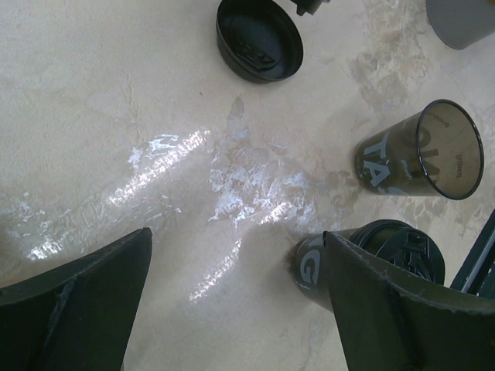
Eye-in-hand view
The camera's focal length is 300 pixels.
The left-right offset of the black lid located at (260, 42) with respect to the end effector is 0.017 m to the right.
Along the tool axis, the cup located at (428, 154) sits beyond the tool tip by 0.154 m.
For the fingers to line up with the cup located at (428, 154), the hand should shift 0.195 m to the right.
